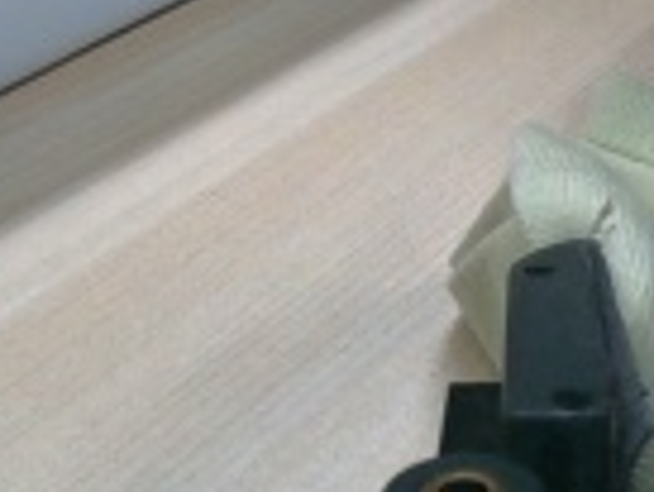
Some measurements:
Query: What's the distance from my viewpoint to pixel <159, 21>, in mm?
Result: 251 mm
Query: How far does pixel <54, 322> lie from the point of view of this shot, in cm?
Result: 20 cm
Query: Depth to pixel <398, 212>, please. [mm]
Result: 218 mm
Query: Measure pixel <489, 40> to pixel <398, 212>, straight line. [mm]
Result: 57 mm
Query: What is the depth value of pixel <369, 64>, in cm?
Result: 24 cm
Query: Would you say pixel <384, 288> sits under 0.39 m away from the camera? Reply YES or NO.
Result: YES
